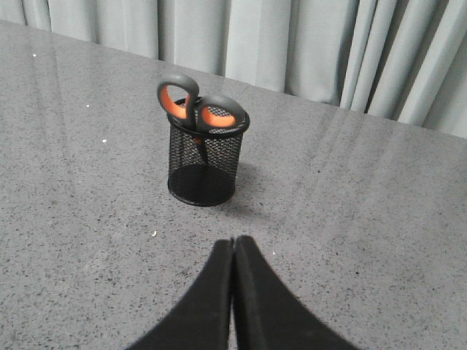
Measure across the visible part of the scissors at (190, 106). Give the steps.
Real span ≈ 6.9 cm
Opposite edges: (161, 81), (219, 131)
Span in the image = √((219 − 161)² + (131 − 81)²) = 77 px
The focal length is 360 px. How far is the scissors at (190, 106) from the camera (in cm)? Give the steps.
Distance from the camera = focal length × real span / span in the image = 360 × 6.9 / 77 = 32.3 cm
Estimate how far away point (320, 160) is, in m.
0.52
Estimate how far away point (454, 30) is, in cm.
60.3
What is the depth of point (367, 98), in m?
0.71
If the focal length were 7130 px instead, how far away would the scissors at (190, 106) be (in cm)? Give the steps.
Distance from the camera = focal length × real span / span in the image = 7130 × 6.9 / 77 = 638.9 cm
